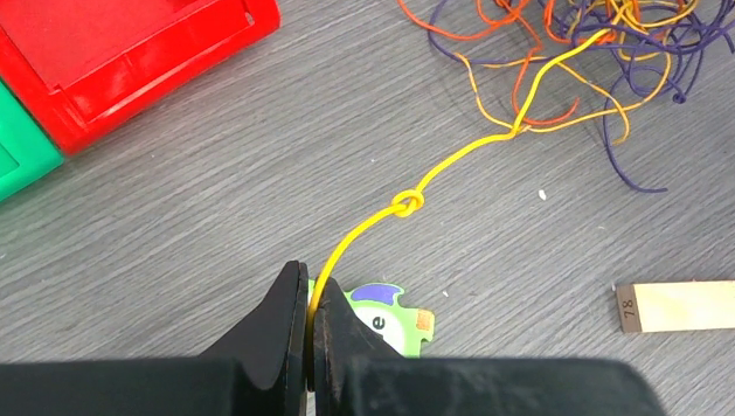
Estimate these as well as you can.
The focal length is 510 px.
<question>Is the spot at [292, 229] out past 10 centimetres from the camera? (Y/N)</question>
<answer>Y</answer>
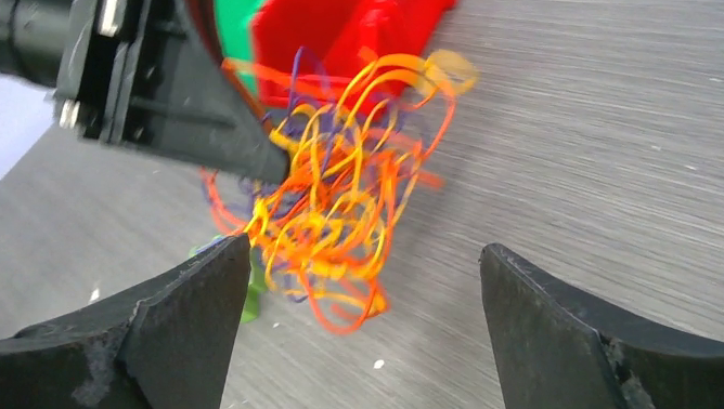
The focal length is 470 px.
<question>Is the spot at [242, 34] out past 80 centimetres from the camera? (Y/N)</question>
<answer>N</answer>
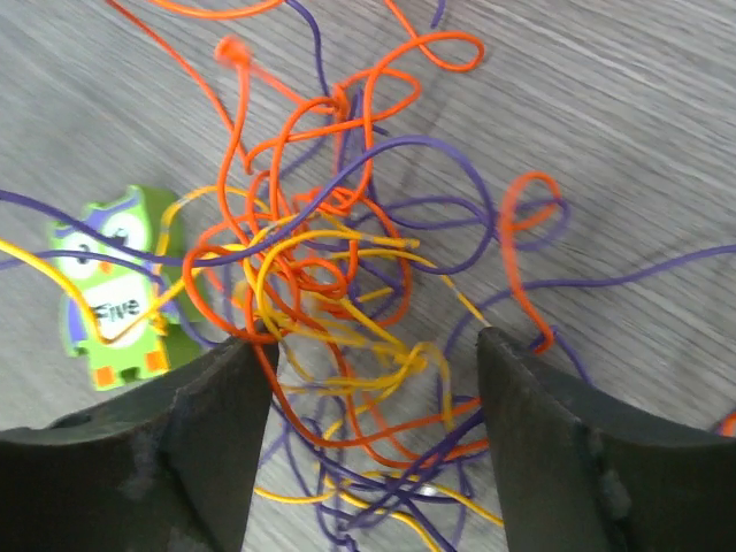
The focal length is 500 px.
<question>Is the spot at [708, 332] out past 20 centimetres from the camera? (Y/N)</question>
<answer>N</answer>
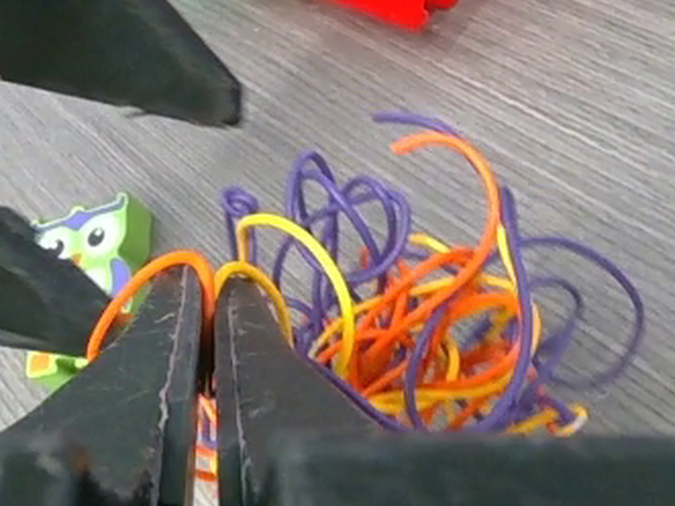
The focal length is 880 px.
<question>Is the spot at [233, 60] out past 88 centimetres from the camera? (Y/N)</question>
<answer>N</answer>
